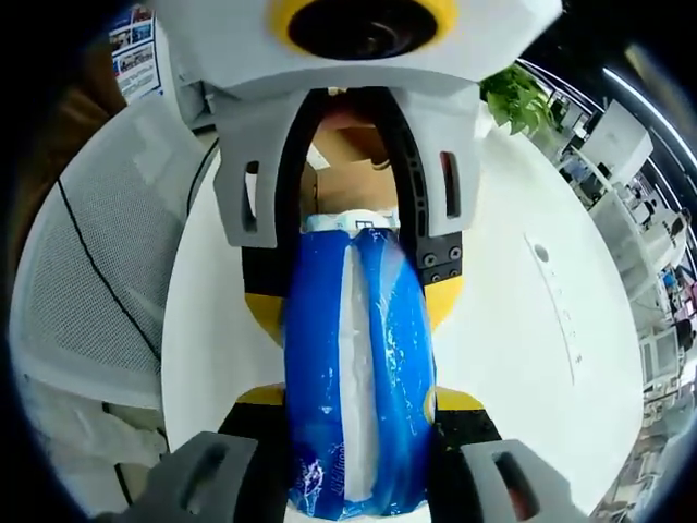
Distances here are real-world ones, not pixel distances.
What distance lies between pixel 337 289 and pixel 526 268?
1.185 feet

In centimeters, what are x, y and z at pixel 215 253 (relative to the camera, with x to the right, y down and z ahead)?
(-17.9, -3.5, 24.2)

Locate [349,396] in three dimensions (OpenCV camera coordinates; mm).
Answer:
(-4, 38, 70)

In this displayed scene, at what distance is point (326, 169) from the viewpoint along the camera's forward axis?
7.93 inches

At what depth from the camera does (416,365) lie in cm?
7.7

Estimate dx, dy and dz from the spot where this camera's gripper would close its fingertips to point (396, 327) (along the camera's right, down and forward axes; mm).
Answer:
(2, -38, -46)

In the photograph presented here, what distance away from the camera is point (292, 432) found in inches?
2.53

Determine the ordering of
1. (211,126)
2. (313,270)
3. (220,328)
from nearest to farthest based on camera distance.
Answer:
1. (313,270)
2. (220,328)
3. (211,126)

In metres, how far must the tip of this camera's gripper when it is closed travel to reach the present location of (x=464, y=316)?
0.168

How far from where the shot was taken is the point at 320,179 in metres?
0.209

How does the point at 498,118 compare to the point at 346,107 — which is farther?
the point at 498,118

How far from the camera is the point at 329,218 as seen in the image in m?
0.208

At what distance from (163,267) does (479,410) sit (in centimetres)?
35.4

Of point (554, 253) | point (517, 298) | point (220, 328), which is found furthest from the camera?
point (554, 253)

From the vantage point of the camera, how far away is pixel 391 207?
0.309 m

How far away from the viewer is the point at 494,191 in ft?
1.292

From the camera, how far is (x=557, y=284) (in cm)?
30.7

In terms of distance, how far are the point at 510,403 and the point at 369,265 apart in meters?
0.263

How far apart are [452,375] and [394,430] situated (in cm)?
18.4

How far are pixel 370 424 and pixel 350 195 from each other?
9.06 inches

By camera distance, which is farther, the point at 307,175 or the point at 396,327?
the point at 307,175

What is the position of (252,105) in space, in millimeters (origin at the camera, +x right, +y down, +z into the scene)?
(-36, -59, 54)

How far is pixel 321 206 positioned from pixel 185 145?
29.8 cm

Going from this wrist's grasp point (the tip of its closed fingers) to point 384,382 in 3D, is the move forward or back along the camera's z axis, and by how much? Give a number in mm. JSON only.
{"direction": "back", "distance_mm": 56}

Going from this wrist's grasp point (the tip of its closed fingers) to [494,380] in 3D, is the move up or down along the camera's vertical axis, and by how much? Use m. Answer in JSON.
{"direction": "down", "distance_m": 0.062}

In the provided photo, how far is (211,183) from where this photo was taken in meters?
0.295

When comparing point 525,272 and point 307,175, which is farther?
point 525,272
